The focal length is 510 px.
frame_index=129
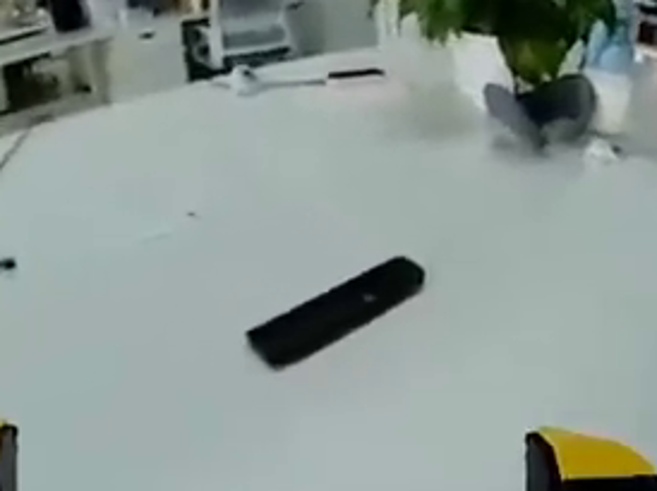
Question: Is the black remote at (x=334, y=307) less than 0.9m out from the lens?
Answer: yes

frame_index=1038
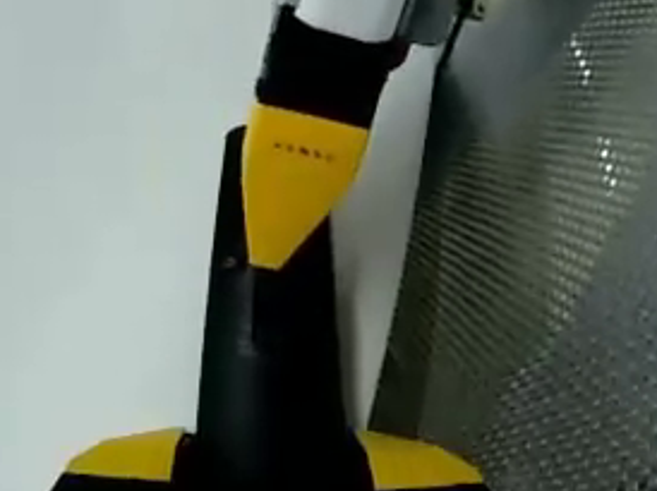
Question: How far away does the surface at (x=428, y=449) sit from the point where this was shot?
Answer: Looks like 0.102m.

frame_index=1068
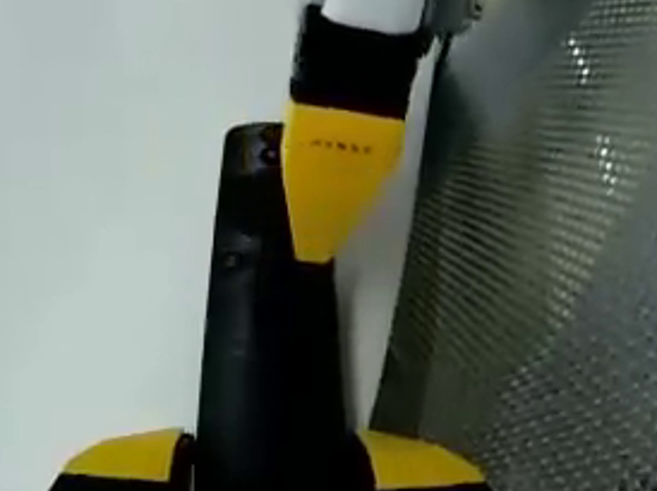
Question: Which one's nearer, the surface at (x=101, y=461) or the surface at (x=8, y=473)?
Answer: Should be the surface at (x=101, y=461).

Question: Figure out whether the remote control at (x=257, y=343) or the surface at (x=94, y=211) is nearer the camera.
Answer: Should be the remote control at (x=257, y=343).

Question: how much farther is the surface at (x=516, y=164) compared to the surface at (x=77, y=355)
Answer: The surface at (x=516, y=164) sits 0.028m further back.

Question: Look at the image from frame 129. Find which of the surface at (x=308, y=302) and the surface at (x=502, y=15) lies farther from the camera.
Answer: The surface at (x=502, y=15) is further away.

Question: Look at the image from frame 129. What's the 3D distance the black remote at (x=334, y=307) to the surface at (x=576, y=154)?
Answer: approx 0.426m

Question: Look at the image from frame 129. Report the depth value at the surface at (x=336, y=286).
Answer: Maybe 0.399m.

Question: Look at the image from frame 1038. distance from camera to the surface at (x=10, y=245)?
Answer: Depth: 0.163m.

